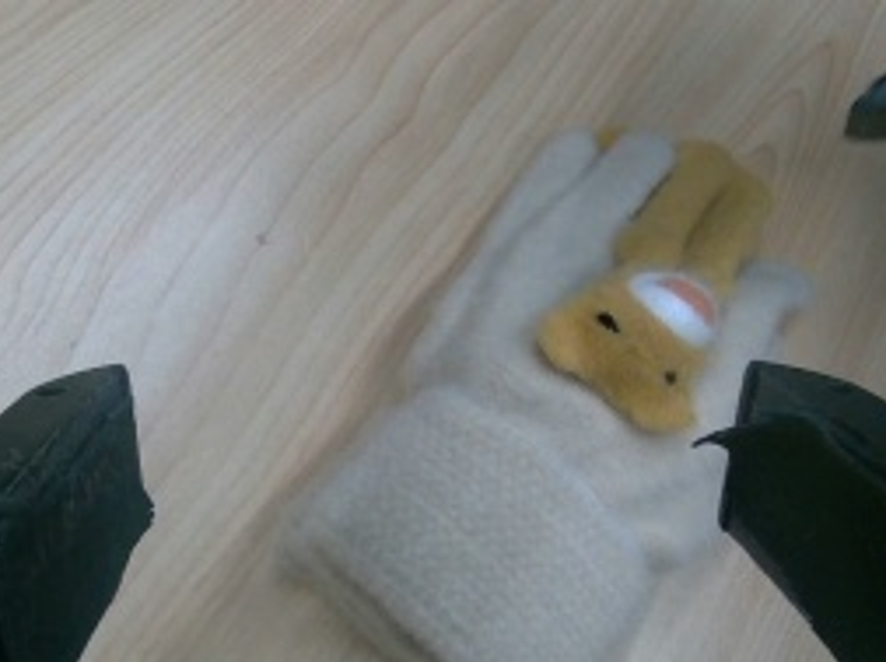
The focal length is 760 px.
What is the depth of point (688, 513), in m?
0.19
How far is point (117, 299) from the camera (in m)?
0.21
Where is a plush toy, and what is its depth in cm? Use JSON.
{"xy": [625, 338], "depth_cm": 16.5}
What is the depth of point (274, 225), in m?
0.23
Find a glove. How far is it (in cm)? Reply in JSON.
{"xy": [488, 534], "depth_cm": 16.4}
